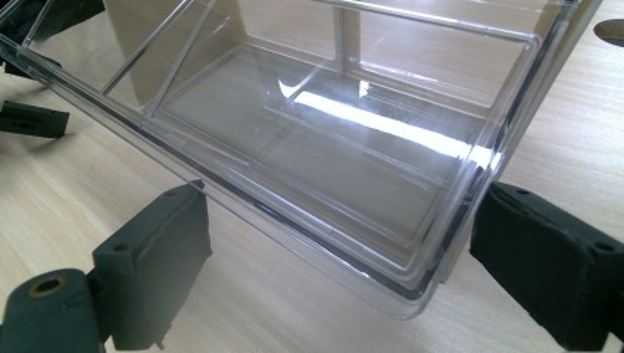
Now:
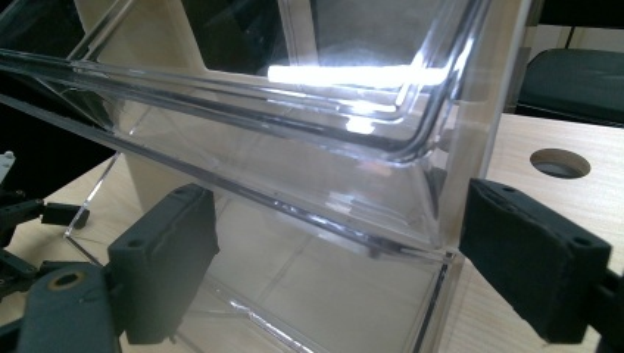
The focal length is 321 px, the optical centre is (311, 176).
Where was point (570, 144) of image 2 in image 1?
out of view
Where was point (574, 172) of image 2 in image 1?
out of view
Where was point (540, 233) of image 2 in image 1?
on the gripper
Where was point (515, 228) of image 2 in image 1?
on the gripper
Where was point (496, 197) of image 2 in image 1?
on the gripper
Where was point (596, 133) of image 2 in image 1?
out of view
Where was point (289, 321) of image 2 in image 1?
[296, 178]
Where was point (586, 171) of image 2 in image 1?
out of view
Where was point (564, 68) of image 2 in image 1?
out of view
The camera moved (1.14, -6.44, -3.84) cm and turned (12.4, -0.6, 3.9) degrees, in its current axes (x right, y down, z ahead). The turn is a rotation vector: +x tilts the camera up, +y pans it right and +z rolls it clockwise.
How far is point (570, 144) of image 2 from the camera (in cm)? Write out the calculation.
Match in image 1: out of view, so can't triangulate
Depth by eye ≈ 34.4 cm
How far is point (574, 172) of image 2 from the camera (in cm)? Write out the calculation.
Match in image 1: out of view, so can't triangulate
Depth by eye ≈ 32.7 cm
